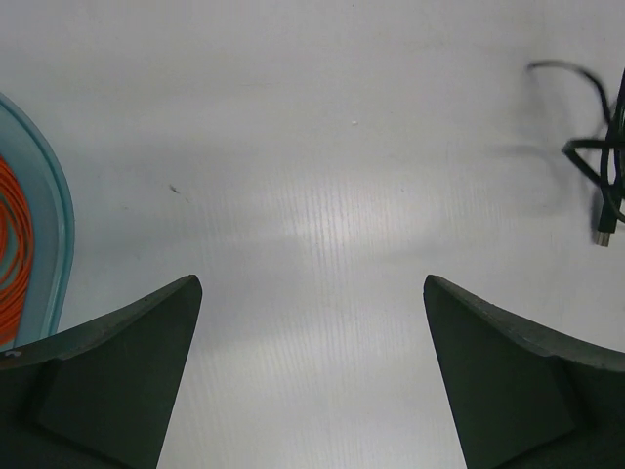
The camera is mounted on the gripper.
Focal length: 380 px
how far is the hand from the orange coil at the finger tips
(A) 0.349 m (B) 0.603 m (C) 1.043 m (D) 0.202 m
D
